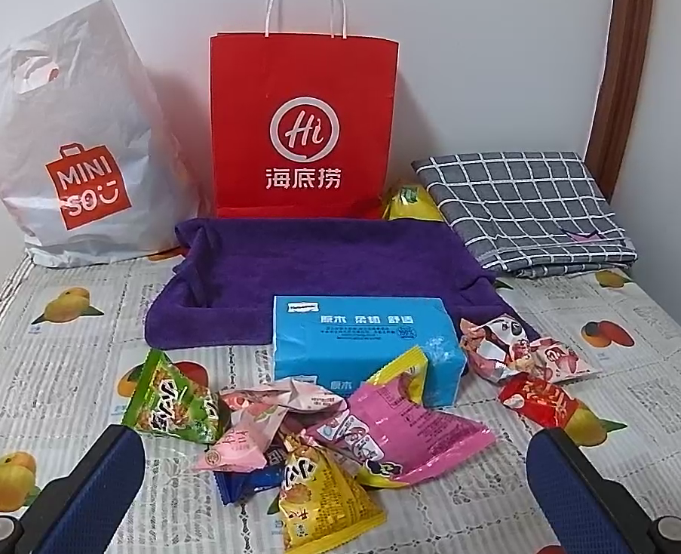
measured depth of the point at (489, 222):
628 millimeters
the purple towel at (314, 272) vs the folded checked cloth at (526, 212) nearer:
the purple towel
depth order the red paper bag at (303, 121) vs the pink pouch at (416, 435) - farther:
the red paper bag
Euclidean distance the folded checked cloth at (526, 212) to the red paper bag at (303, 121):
364 millimeters
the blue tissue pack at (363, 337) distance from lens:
368 millimeters
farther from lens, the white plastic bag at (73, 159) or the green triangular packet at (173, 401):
the white plastic bag
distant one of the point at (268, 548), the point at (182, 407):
the point at (182, 407)
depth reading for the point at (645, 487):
305 millimeters
